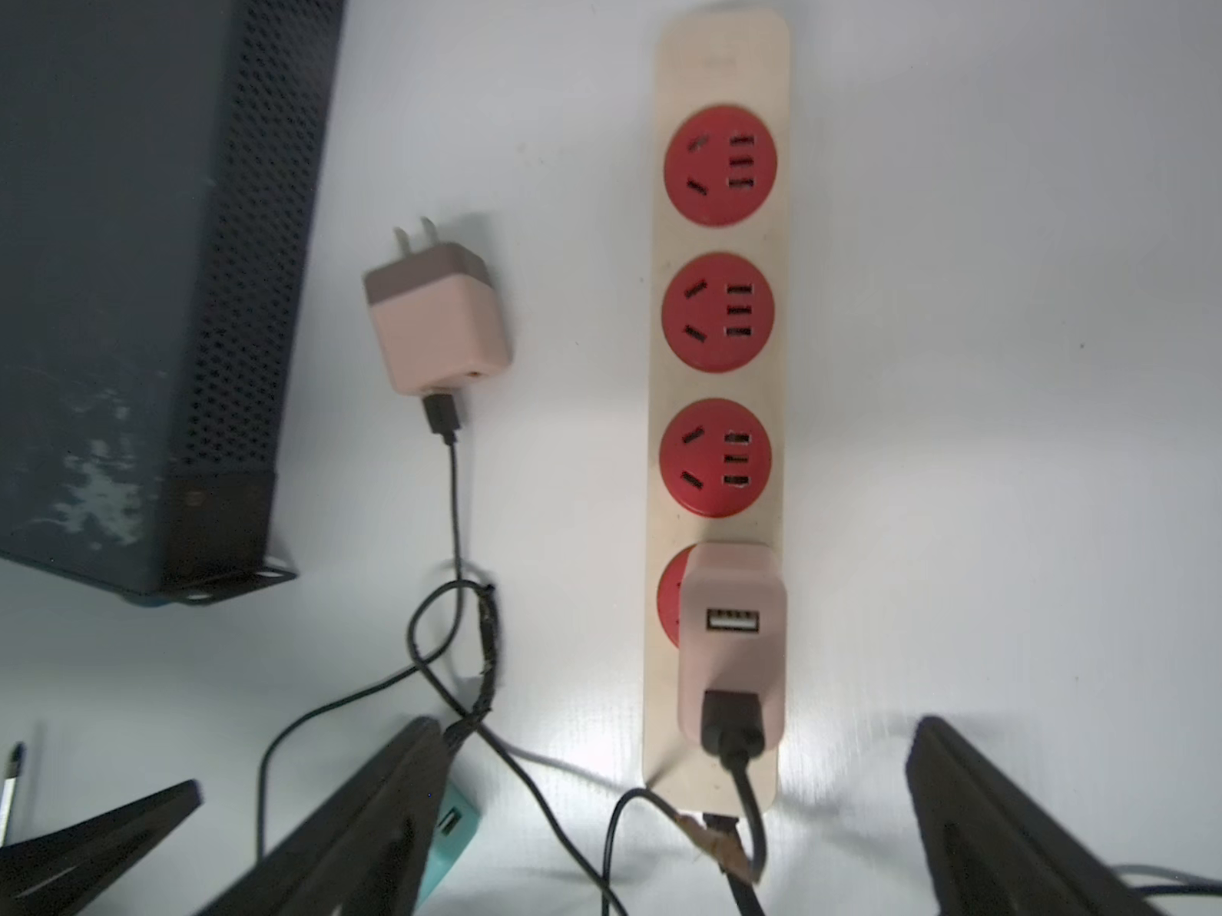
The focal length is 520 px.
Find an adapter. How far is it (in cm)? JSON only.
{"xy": [432, 296], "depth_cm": 19.1}
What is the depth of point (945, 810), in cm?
8.3
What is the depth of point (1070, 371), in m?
0.182
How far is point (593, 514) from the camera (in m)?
0.209
